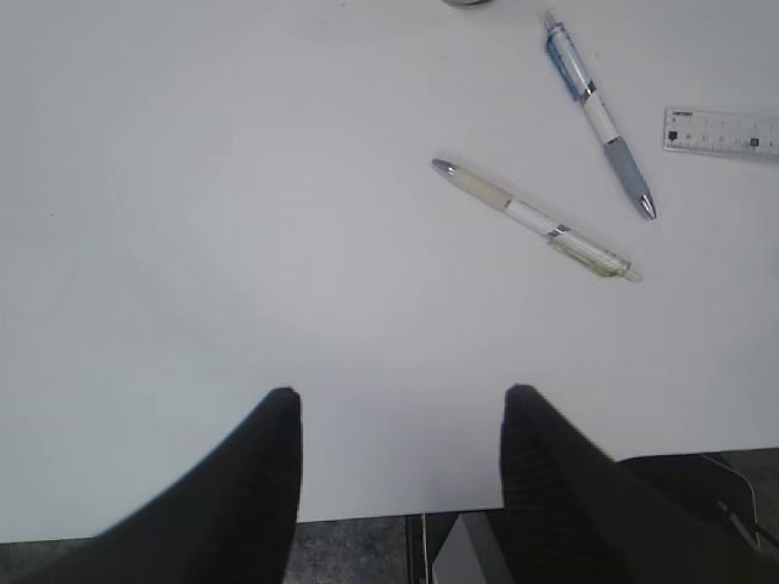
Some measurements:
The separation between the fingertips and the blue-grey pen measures 13.0 in.
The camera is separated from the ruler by 15.2 in.
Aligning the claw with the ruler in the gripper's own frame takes 7.5 in right and 0.7 in up.
